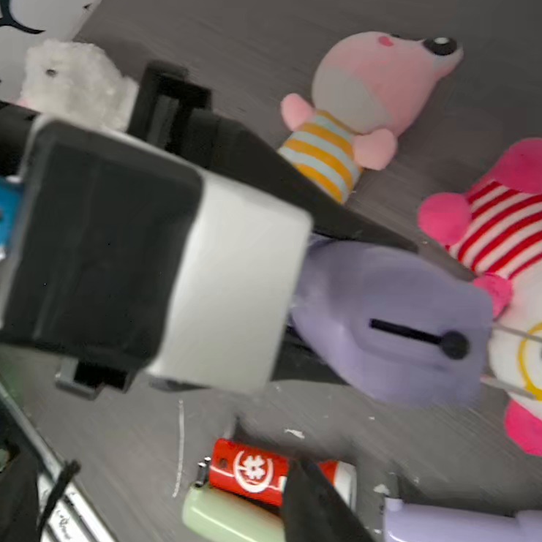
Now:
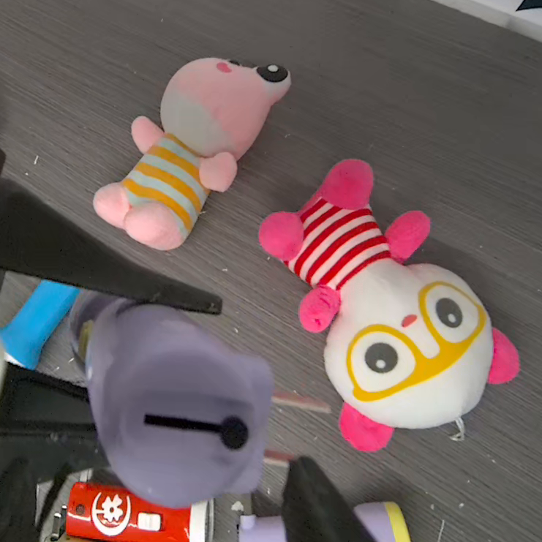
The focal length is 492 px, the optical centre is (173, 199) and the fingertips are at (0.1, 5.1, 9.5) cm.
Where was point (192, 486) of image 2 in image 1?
[417, 388]
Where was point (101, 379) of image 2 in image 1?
[322, 291]
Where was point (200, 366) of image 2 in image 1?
[423, 282]
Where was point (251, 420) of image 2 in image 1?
[471, 336]
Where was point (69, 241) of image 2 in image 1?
[285, 174]
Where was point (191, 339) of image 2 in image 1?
[410, 260]
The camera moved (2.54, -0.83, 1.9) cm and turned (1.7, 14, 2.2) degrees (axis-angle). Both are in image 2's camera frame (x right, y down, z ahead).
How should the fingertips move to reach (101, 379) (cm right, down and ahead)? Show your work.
In image 1: (322, 291)
Lens distortion: small
With the camera's turn undone = (322, 291) rotated by (-1.7, -14, -2.2) degrees = (201, 299)
Disparity in x = 201 - 101 = 100 px
Pixels from centre = 201 - 173 = 28 px
Depth = (focal length × move right - pixels from centre × move ahead) / disparity = (492 × 2.54 - 28 × 1.9) / 100 = (1249.68 - 53.2) / 100 = 1196.48 / 100 = 12.0 cm
Right of the camera ≈ -1.8 cm
Down from the camera ≈ 4.1 cm
Offset = (right, down, depth) - fingertips = (-1.8, 4.1, 12.0) - (0.1, 5.1, 9.5) = (-1.9, -1.0, 2.5) cm
Between the fingers? no
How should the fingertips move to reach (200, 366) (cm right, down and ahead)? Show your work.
In image 1: (423, 282)
Lens distortion: small
With the camera's turn undone = (423, 282) rotated by (-1.7, -14, -2.2) degrees = (290, 283)
Disparity in x = 290 - 200 = 90 px
Pixels from centre = 290 - 173 = 117 px
Depth = (focal length × move right - pixels from centre × move ahead) / disparity = (492 × 2.54 - 117 × 1.9) / 90 = (1249.68 - 222.3) / 90 = 1027.38 / 90 = 11.4 cm
Right of the camera ≈ 0.6 cm
Down from the camera ≈ 3.6 cm
Offset = (right, down, depth) - fingertips = (0.6, 3.6, 11.4) - (0.1, 5.1, 9.5) = (0.5, -1.5, 1.9) cm
Between the fingers? no
